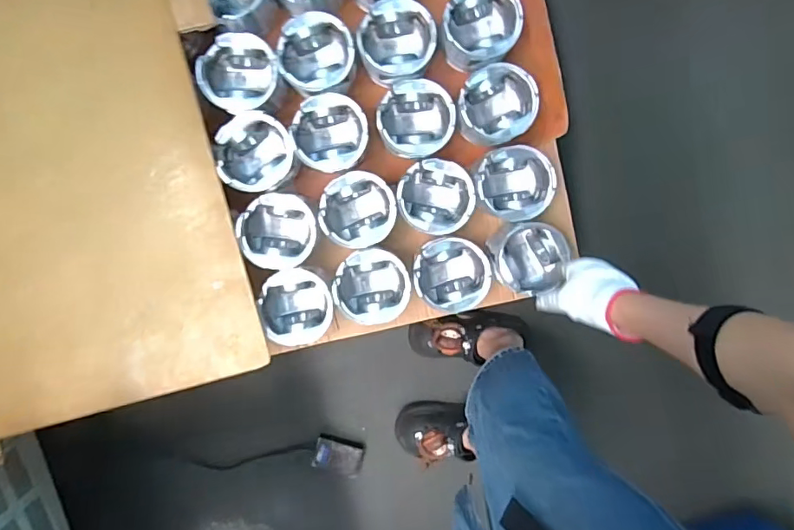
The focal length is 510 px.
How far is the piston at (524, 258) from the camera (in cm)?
80.0
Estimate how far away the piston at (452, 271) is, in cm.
78.3
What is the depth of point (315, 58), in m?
0.738
